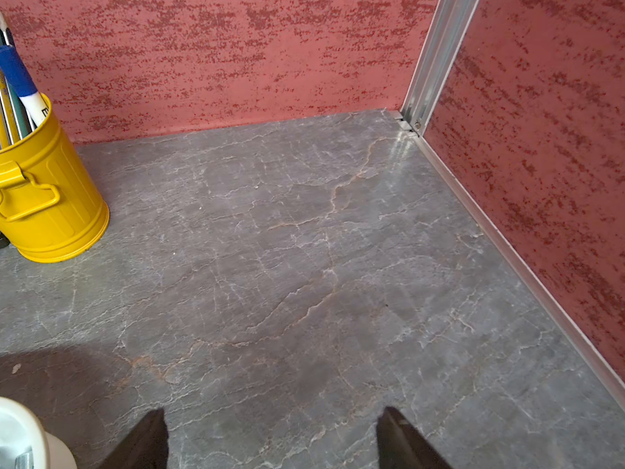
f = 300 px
- If the picture were mirrored top-to-bottom, would the yellow pen cup seen at (41, 209) then sit nearer the top edge than the blue-capped marker seen at (22, 83)?
- Yes.
- Is the yellow pen cup seen at (41, 209) neither left of the centre nor in the exact middle of the photo?
- No.
